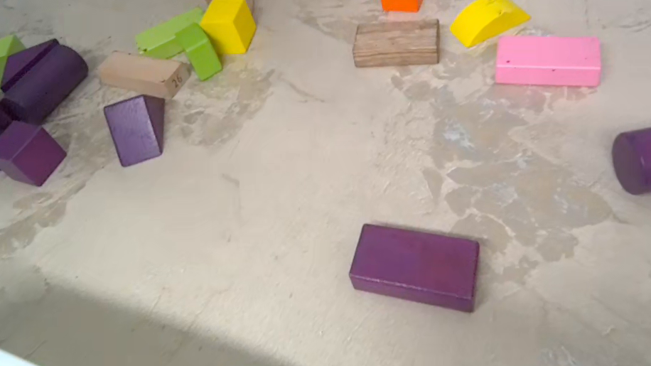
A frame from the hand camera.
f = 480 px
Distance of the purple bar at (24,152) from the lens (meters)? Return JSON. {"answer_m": 0.322}
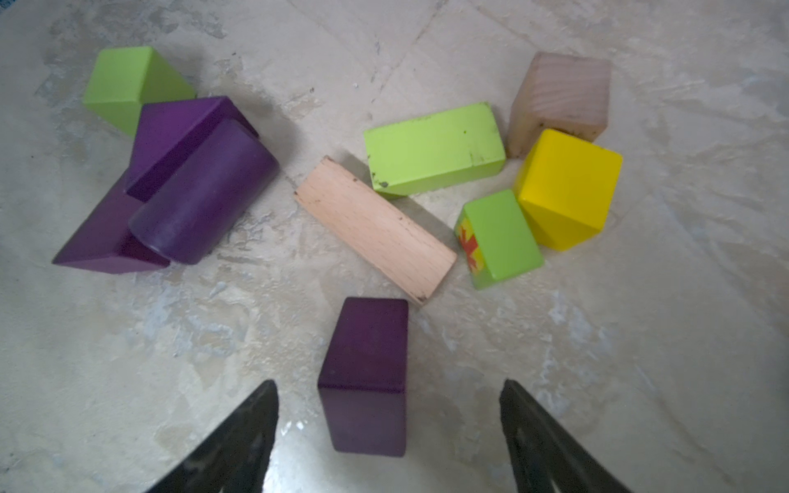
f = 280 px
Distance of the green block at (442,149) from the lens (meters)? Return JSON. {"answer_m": 0.124}
